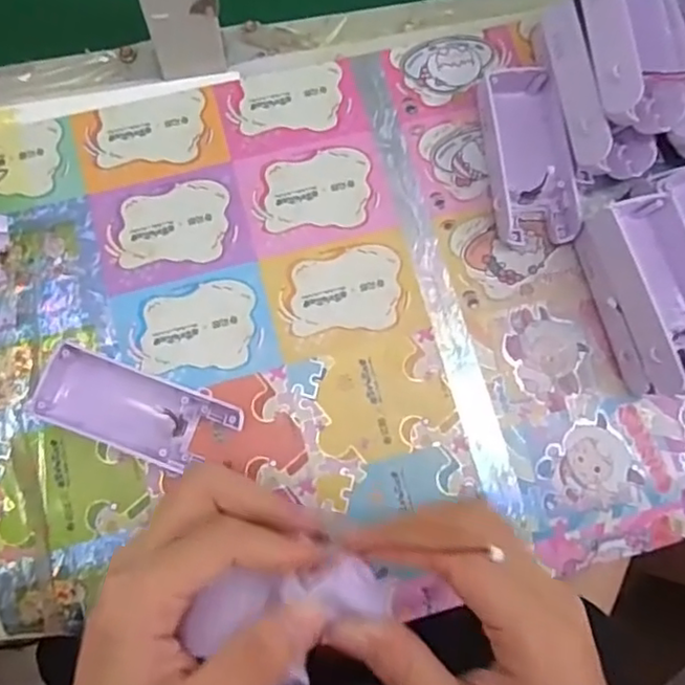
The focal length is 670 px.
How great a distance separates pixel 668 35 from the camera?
38.6 cm

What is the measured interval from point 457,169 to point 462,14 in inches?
4.54

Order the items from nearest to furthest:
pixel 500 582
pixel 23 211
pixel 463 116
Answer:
pixel 500 582
pixel 23 211
pixel 463 116

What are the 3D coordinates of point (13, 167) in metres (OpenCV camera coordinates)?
(-0.202, -0.108, 0.386)

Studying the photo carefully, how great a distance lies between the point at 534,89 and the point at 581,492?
248 mm

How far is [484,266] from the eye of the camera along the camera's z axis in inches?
16.33

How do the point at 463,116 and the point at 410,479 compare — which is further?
the point at 463,116

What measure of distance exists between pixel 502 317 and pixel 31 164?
0.990ft

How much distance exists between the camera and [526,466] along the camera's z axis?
0.397 meters

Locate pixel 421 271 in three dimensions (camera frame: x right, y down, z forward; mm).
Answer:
(47, -45, 408)

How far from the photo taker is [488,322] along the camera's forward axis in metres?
0.409

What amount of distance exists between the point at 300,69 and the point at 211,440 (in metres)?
0.241

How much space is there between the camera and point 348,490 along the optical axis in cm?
38.4

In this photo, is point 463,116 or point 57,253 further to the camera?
point 463,116

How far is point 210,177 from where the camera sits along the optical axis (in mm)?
402

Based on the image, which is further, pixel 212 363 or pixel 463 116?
pixel 463 116

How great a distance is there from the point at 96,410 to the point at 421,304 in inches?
7.83

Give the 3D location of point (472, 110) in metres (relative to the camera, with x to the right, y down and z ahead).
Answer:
(0.083, -0.152, 0.428)

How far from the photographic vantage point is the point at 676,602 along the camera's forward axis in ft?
2.905

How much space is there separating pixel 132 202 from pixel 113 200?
12 mm

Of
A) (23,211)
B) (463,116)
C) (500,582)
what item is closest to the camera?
(500,582)

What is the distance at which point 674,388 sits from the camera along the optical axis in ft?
1.196

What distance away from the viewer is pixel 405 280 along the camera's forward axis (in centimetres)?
40.6
